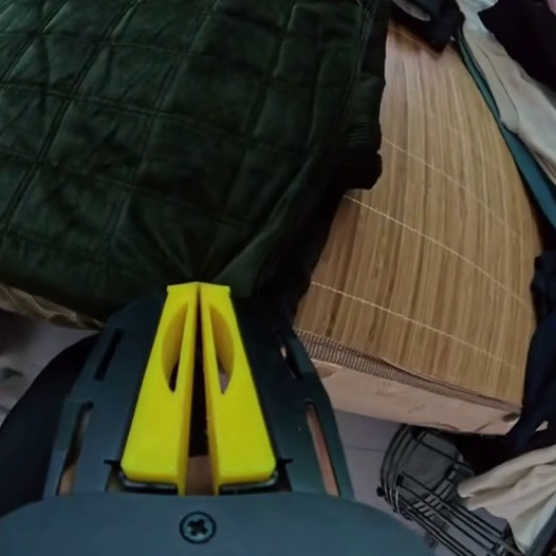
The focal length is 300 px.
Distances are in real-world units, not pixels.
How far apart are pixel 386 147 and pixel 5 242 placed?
13.25 inches

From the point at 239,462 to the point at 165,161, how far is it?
171 millimetres

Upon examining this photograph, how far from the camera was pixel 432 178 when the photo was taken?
29.7cm

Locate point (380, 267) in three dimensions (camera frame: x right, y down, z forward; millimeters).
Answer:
(90, -10, 257)

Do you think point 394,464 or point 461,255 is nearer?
point 461,255

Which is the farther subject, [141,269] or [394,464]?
[394,464]

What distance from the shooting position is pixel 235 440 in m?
0.063

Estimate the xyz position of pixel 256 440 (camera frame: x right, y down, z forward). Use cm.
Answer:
(-0.4, 3.8, 6.4)

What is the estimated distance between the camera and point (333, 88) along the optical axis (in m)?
0.198

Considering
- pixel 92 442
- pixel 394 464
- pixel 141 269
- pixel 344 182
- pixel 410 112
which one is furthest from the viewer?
pixel 394 464

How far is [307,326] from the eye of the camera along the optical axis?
23.1cm

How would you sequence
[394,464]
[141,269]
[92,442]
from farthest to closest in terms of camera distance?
[394,464]
[141,269]
[92,442]

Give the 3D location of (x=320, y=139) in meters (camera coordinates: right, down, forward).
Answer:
(0.031, -0.091, 0.188)

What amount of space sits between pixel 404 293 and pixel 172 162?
0.712ft

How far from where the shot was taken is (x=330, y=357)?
233mm

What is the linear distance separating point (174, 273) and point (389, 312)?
18.4 cm

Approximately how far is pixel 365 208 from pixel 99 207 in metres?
0.214

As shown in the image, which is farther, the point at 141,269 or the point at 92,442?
the point at 141,269

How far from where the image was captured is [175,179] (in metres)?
0.169

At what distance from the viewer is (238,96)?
187mm

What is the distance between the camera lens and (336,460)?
0.211 feet

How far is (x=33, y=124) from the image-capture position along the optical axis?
0.140 metres

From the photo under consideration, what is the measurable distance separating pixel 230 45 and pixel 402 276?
0.238 meters
